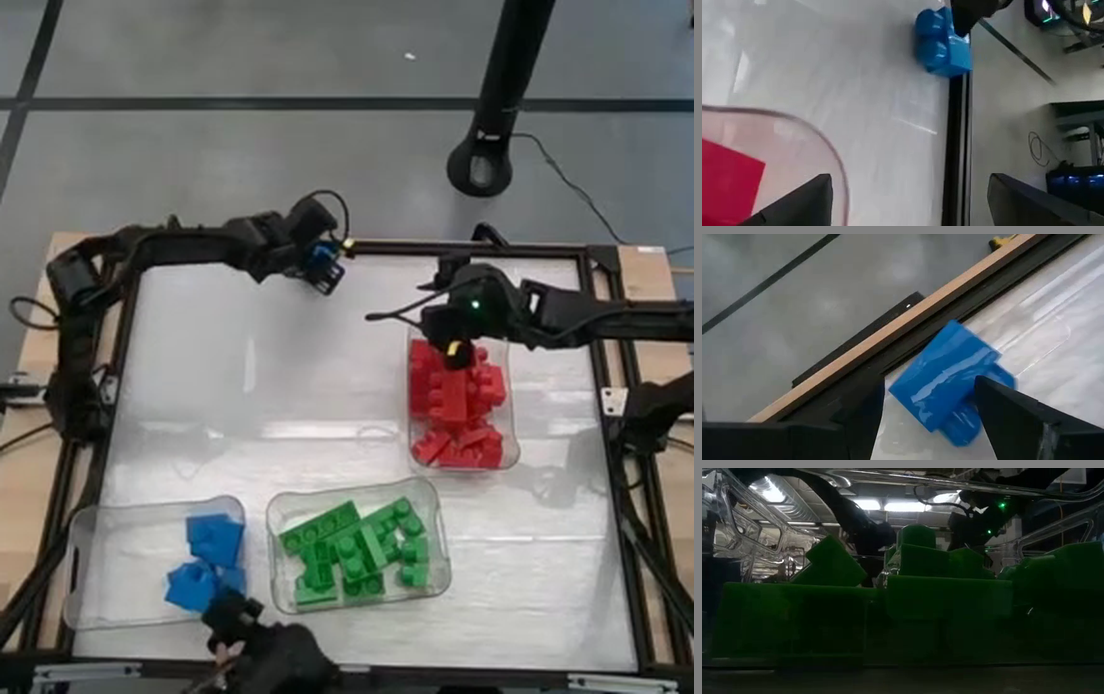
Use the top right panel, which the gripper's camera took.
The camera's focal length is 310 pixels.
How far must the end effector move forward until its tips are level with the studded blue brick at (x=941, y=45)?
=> Around 230 mm to go.
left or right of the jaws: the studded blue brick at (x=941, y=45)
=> Going by the photo, right.
